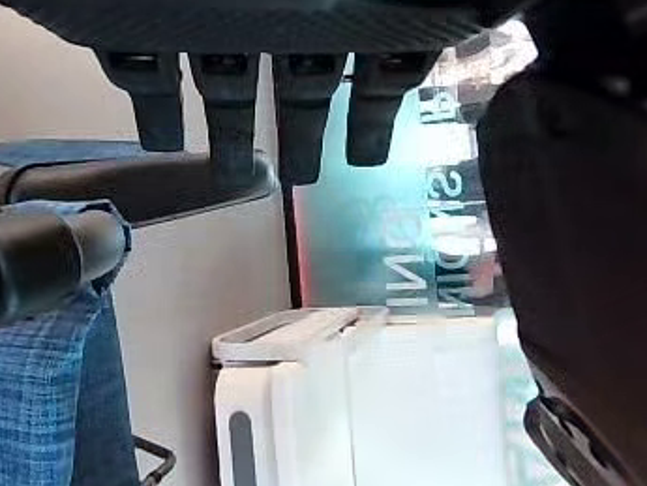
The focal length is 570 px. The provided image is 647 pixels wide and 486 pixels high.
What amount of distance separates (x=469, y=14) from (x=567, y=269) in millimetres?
36

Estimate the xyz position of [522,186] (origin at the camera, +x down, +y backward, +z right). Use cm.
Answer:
(-0.8, -8.0, 2.6)

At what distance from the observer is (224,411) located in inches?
53.37

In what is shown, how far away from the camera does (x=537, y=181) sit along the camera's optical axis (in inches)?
3.04

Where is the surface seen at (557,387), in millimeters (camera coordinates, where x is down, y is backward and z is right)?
(21, -89, 34)

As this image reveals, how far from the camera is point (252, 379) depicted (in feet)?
4.628

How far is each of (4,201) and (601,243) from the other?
0.837 ft

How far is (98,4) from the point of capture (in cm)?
5.9

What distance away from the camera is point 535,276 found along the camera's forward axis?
0.282ft

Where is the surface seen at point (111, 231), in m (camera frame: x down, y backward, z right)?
(-0.002, -0.117, -0.045)

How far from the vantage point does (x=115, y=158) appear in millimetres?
298

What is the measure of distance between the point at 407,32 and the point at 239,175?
0.070 meters

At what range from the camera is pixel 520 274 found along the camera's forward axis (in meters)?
0.090

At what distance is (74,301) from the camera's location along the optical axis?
151 mm

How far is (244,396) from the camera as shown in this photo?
4.481 ft
